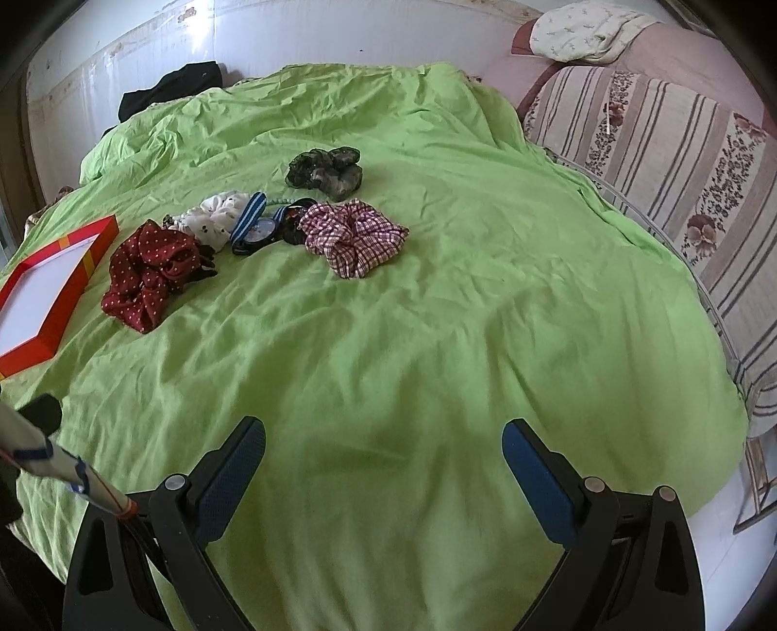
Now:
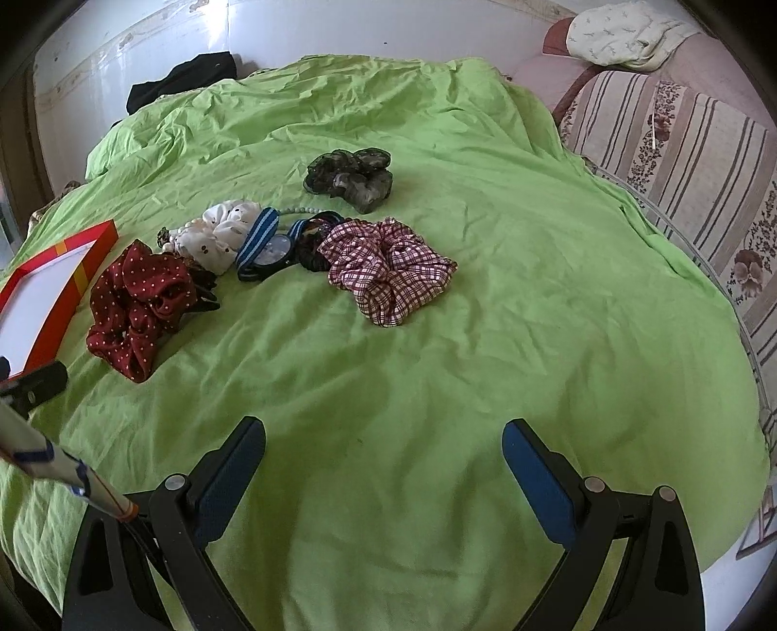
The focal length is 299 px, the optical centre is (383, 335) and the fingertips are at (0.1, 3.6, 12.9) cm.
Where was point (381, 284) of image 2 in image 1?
[347, 246]
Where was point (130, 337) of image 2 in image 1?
[143, 294]
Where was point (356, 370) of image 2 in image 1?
[327, 307]
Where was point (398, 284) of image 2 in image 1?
[360, 246]
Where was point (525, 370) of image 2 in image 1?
[466, 306]
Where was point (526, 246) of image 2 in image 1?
[477, 220]
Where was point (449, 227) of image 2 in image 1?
[409, 208]
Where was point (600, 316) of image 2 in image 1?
[544, 272]
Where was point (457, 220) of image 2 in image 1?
[416, 202]
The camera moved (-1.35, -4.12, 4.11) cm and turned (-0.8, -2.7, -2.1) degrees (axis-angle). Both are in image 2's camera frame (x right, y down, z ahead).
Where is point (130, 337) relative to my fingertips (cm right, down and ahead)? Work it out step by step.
Same point in image 1: (143, 294)
Lens distortion: too large to triangulate
Depth by eye ≈ 14.0 cm
Right of the camera ≈ -16.2 cm
Down from the camera ≈ 0.1 cm
From the fingertips = (right, down, depth) - fingertips = (-16.2, 0.1, 14.0) - (0.1, 3.6, 12.9) = (-16.3, -3.5, 1.1) cm
Would closing now pinch that exact spot? no
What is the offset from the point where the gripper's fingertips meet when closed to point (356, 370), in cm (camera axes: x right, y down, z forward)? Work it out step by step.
Same point in image 1: (327, 307)
Lens distortion: small
Without the rotation = (327, 307) rotated by (0.8, 2.7, 2.1) degrees = (343, 301)
Shift in y = 301 - 370 = -69 px
Pixels from centre = 301 - 335 = -34 px
Depth = (focal length · move down - pixels from centre · move ahead) / shift = (299 · (-4.12) - (-34) · 4.11) / (-69) = (-1231.88 - (-139.74)) / (-69) = -1092.14 / (-69) = 15.8 cm
Right of the camera = (x - centre x) · depth / focal length = (356 - 383) · 15.8 / 299 = -1.4 cm
Down from the camera = (y - centre y) · depth / focal length = (370 - 335) · 15.8 / 299 = 1.8 cm
From the fingertips = (right, down, depth) - fingertips = (-1.4, 1.8, 15.8) - (0.1, 3.6, 12.9) = (-1.5, -1.8, 2.9) cm
Would closing now pinch that exact spot? no
